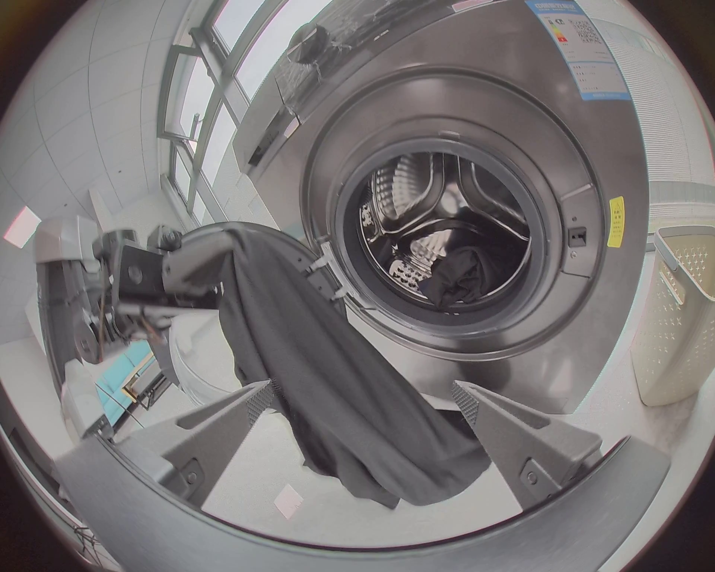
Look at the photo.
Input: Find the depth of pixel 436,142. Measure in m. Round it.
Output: 0.16 metres or so.
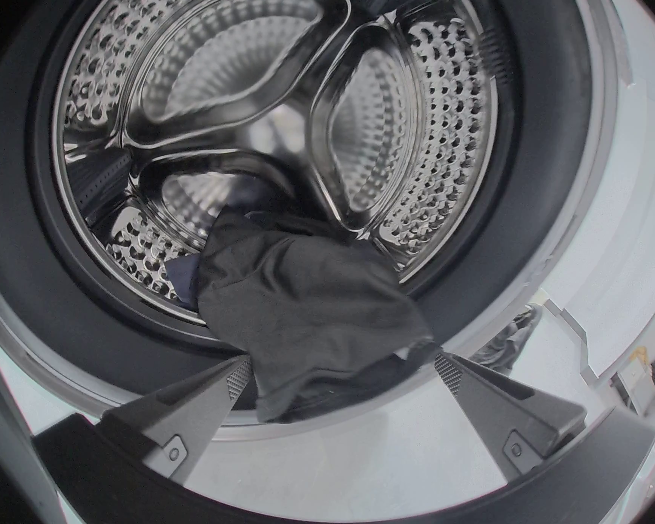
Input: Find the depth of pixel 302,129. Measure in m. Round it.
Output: 0.24 metres or so.
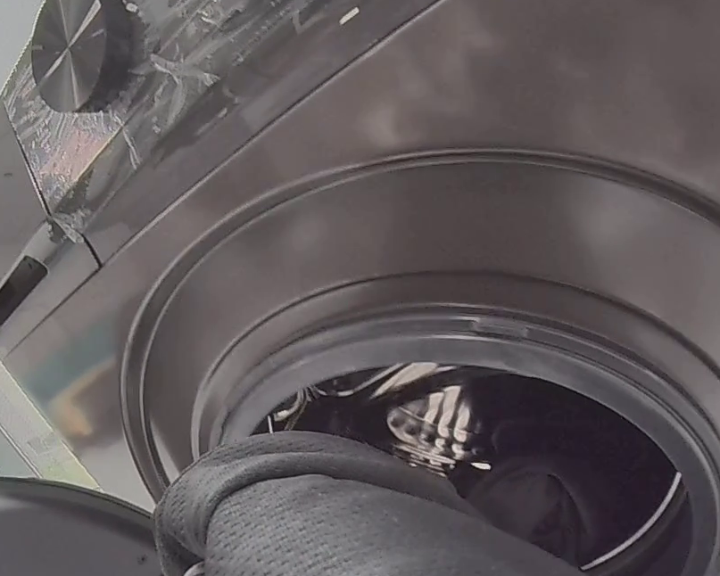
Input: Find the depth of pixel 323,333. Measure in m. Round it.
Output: 0.22 metres or so.
